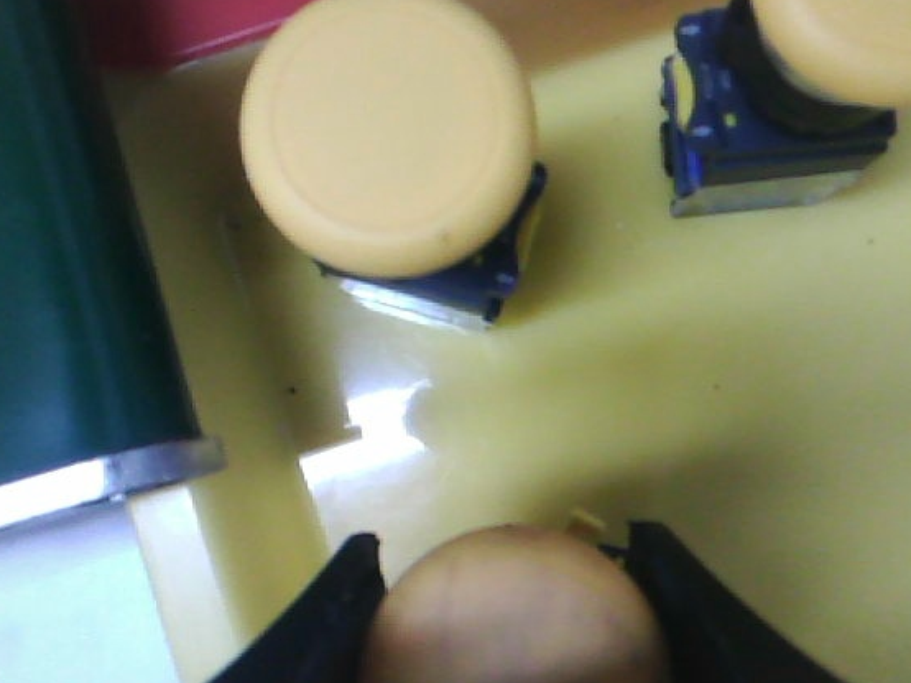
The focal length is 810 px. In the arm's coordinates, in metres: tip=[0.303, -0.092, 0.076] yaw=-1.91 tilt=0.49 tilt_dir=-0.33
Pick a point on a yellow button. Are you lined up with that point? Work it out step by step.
Yellow button: at (390, 109)
Going straight down, the gripper lands at: (520, 593)
Gap right in the picture ≈ -0.015 m
Gap up in the picture ≈ 0.064 m
Picture right, in the arm's axes = (cos(yaw), sin(yaw)) = (cos(-1.91), sin(-1.91)) = (-0.333, -0.943)
Picture up, in the arm's axes = (-sin(yaw), cos(yaw)) = (0.943, -0.333)
Move = gap right × picture right + gap up × picture up = -0.015 × (-0.333, -0.943) + 0.064 × (0.943, -0.333) = (0.065, -0.007) m
Target = tip + move = (0.303, -0.092) + (0.065, -0.007) = (0.368, -0.099) m
Distance to move = √(0.065² + (-0.007)²) = 0.065 m
Lined up (within 0.02 m)? 0.065 ≥ 0.02, so no
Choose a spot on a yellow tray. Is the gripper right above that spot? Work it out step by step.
Yellow tray: at (795, 385)
Going straight down, the gripper lands at: (520, 593)
Gap right in the picture ≈ 0.062 m
Gap up in the picture ≈ 0.036 m
Picture right, in the arm's axes = (cos(yaw), sin(yaw)) = (cos(-1.91), sin(-1.91)) = (-0.333, -0.943)
Picture up, in the arm's axes = (-sin(yaw), cos(yaw)) = (0.943, -0.333)
Move = gap right × picture right + gap up × picture up = 0.062 × (-0.333, -0.943) + 0.036 × (0.943, -0.333) = (0.013, -0.070) m
Target = tip + move = (0.303, -0.092) + (0.013, -0.070) = (0.316, -0.162) m
Distance to move = √(0.013² + (-0.070)²) = 0.071 m
Lined up (within 0.02 m)? 0.071 ≥ 0.02, so no
